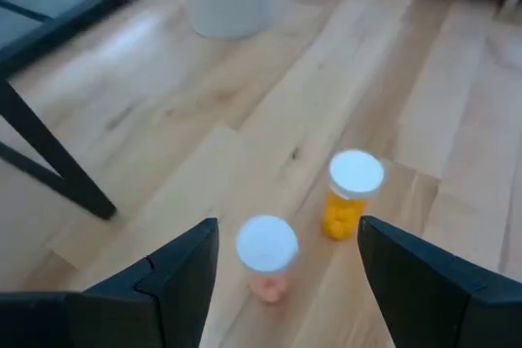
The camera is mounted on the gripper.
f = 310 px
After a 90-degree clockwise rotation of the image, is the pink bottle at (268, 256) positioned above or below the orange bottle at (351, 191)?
Above.
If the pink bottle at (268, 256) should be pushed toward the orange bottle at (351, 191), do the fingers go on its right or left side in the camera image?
Left.
